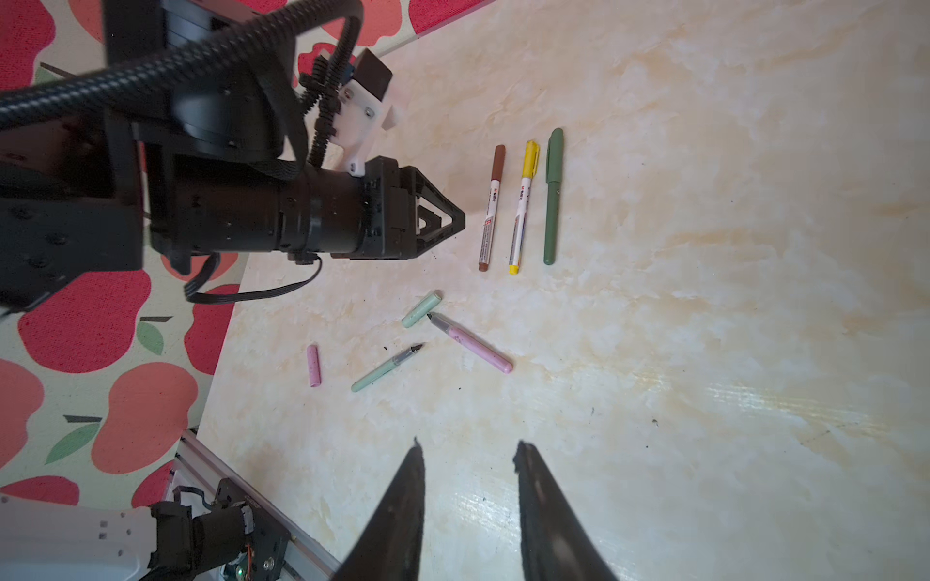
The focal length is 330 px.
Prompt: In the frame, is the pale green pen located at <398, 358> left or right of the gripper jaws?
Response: left

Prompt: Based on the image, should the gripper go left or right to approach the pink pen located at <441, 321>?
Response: left

